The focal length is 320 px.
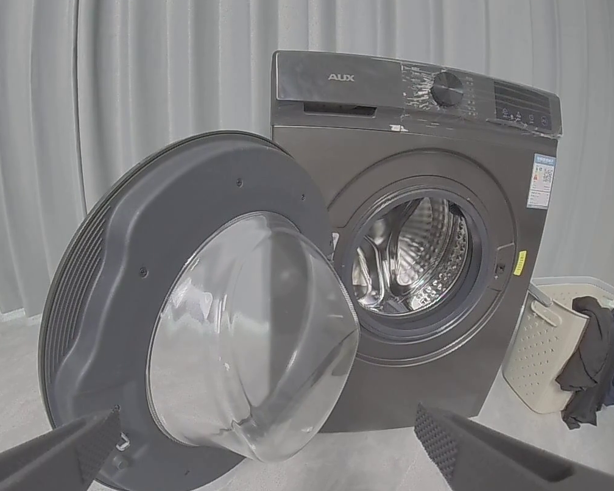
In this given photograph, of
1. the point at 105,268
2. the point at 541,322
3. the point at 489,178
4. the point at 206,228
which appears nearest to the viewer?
the point at 105,268

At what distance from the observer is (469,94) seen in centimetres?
51.4

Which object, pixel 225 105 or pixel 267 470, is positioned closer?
pixel 267 470

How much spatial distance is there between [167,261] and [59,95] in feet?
3.333

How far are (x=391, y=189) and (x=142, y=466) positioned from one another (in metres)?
0.549

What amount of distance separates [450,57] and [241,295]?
1219 millimetres

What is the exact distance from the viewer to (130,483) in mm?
229

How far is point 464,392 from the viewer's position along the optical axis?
737 mm

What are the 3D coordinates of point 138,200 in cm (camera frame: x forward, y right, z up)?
(21.5, -12.6, 3.5)

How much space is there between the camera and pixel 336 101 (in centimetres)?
48.5

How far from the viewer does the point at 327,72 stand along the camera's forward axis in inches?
18.83

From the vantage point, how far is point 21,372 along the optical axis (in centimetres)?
74.1

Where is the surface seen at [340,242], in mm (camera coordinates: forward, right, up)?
(582, 62, 6)

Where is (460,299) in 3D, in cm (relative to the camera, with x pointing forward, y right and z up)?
(67.5, 34.3, -11.7)

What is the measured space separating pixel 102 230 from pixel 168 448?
0.234 meters

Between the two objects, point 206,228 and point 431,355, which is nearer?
point 206,228

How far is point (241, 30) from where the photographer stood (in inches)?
34.10

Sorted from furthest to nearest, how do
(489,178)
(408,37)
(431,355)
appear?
(408,37), (431,355), (489,178)

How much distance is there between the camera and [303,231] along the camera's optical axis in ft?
1.420

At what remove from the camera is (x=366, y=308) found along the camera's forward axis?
0.704m

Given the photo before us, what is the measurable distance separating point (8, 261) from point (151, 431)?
50.13 inches

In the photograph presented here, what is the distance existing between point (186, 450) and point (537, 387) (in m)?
0.995

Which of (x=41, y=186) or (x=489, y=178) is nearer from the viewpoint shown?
(x=489, y=178)
